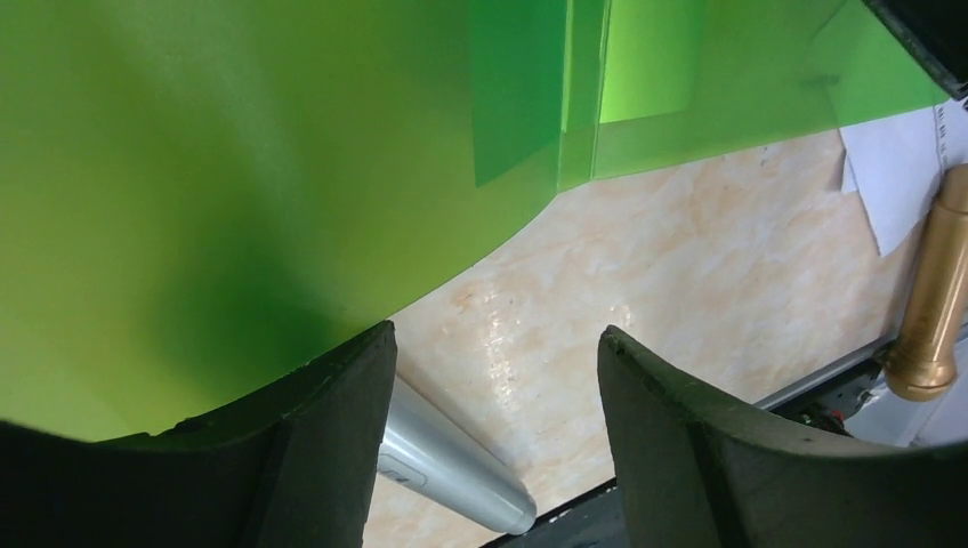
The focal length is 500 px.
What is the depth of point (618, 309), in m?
0.251
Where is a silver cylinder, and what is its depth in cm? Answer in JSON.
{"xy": [444, 464], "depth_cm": 20.9}
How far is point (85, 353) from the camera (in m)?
0.150
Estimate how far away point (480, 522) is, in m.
0.254
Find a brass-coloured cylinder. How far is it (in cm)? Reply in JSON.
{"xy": [933, 297], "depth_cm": 36.2}
